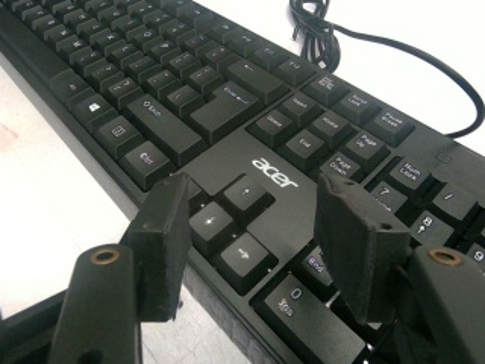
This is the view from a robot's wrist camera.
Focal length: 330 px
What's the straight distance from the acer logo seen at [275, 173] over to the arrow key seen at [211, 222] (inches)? 1.5 inches
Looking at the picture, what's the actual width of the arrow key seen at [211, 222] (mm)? 17 millimeters
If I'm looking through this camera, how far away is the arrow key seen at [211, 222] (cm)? 12.8 centimeters
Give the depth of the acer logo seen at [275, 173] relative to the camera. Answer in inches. 5.7 inches
